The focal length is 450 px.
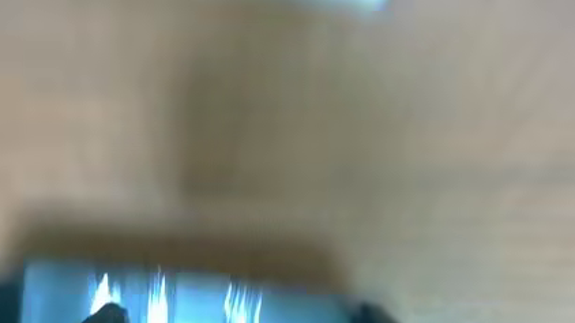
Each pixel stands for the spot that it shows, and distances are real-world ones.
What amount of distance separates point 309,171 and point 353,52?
6.9cm

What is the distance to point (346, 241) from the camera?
235 millimetres

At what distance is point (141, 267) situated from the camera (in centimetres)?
22.2

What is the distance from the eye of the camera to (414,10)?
257mm

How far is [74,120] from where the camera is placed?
0.230 m

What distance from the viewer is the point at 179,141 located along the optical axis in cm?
23.4

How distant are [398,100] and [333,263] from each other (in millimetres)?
94

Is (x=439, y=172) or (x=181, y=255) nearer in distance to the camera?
(x=181, y=255)

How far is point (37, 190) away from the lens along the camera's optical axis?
22.1 centimetres

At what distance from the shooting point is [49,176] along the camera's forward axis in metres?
0.223

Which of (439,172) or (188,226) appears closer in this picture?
(188,226)

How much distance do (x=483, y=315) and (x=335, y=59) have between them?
155 millimetres

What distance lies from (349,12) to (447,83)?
65 millimetres

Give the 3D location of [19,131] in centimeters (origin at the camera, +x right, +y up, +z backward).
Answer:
(-14.3, 1.7, -22.6)

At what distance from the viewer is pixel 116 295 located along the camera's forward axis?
0.218m

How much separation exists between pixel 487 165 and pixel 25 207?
245 mm

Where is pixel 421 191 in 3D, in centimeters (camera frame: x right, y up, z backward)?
(7.0, -1.6, -24.4)

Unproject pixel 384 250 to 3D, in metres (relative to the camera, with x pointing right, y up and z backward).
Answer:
(0.050, -0.047, -0.237)

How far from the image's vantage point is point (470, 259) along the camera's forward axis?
0.241m

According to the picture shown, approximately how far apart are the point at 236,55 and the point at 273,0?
0.118ft
